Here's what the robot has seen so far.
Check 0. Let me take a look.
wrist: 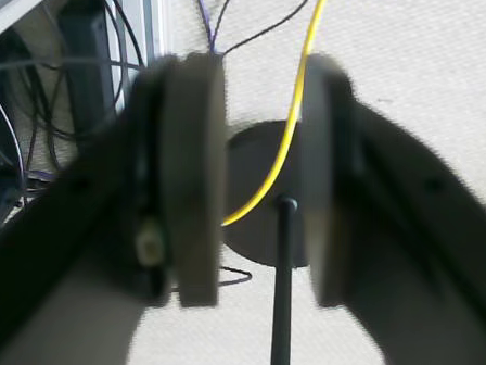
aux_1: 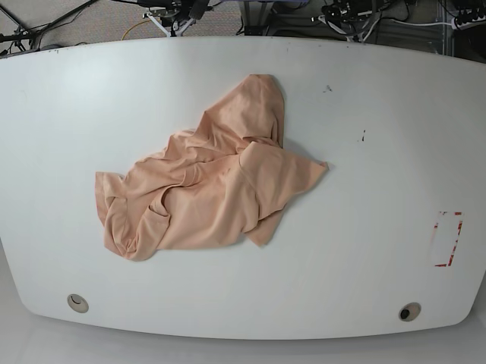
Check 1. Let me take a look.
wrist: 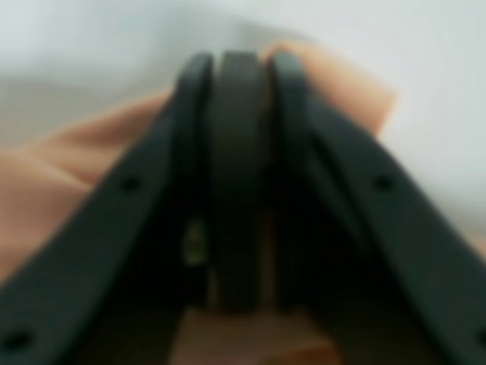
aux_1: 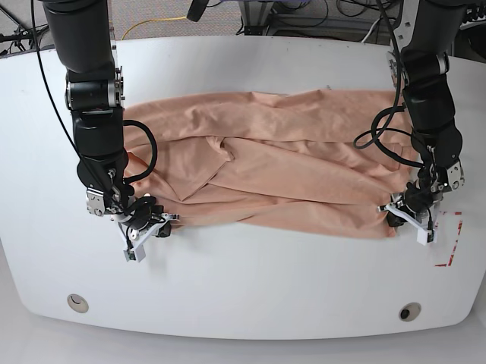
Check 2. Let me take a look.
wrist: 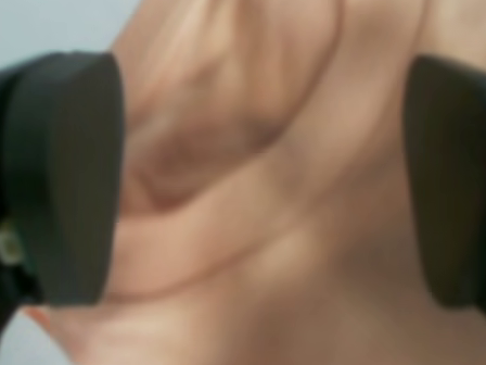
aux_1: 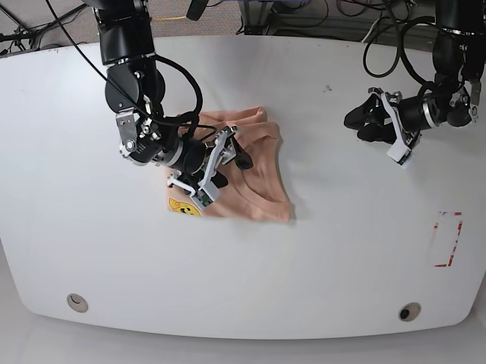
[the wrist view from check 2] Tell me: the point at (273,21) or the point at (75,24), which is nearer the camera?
The point at (273,21).

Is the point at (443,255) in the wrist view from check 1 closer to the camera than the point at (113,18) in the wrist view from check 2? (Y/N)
Y.

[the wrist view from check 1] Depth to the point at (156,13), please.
14.7 cm.

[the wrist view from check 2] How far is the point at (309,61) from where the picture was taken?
19.3 cm.

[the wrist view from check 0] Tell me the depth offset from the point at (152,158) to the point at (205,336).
89.0 cm.

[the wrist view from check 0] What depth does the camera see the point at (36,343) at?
6.5 cm.

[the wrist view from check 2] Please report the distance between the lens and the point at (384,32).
18.7 cm.

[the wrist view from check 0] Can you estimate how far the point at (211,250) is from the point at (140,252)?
1.2 cm.

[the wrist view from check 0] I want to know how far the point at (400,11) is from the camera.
64.5 cm.

